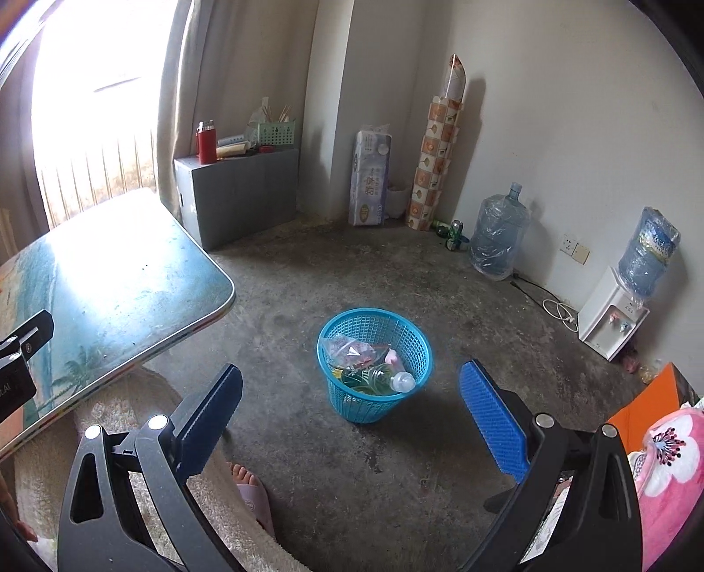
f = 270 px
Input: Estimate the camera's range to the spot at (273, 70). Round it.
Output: The distance between the camera and the spot at (273, 70) comes out to 102 cm.
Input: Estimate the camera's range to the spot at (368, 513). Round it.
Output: The distance between the camera and the spot at (368, 513) comes out to 46 cm.
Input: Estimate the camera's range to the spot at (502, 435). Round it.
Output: The distance between the camera and the spot at (502, 435) comes out to 7 cm.
